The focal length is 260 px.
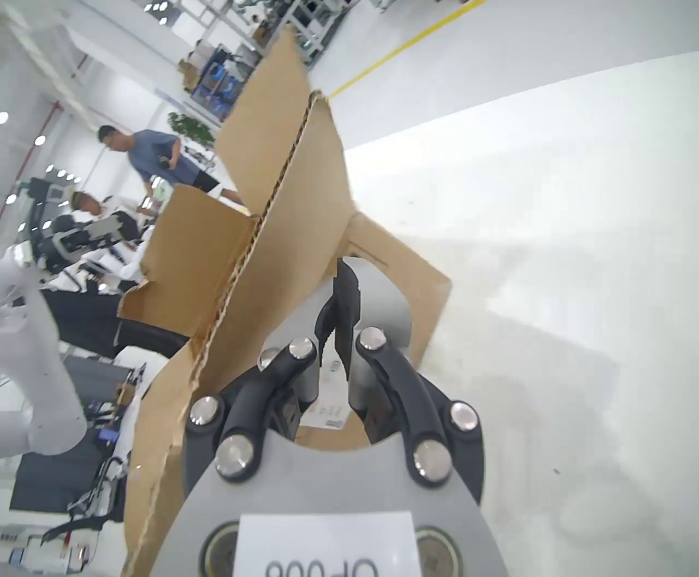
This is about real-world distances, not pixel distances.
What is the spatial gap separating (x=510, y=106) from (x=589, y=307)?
0.878 ft

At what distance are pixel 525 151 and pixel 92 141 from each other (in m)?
8.381

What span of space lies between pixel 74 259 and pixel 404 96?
2025 mm

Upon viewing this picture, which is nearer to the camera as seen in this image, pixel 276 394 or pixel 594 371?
pixel 276 394

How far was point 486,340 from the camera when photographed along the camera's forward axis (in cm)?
23.8

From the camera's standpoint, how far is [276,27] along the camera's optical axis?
3.766 m

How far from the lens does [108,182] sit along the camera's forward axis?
18.294 feet

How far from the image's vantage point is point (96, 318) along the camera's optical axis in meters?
1.473

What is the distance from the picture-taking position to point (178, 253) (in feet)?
1.340

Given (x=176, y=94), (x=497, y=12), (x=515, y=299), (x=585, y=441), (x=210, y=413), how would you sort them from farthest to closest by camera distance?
1. (x=176, y=94)
2. (x=497, y=12)
3. (x=515, y=299)
4. (x=585, y=441)
5. (x=210, y=413)

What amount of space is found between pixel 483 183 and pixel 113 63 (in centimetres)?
663.2

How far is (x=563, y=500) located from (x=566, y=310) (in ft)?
0.441

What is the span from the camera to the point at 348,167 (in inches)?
23.33

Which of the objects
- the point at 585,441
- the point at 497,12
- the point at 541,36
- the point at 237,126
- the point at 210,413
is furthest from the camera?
the point at 497,12

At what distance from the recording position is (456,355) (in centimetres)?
25.4

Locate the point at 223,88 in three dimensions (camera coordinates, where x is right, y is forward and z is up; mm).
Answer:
(-2054, 4443, 3353)

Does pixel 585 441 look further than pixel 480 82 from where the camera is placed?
No

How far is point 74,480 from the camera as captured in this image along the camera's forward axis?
3.169 m

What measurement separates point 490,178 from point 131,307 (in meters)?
0.556

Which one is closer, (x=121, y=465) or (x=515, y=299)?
(x=515, y=299)

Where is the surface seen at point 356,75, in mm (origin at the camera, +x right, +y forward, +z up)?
(166, 2594, 2087)

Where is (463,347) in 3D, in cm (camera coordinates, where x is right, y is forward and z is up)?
(12.0, 25.2, -6.7)

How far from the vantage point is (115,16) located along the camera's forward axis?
3.804m
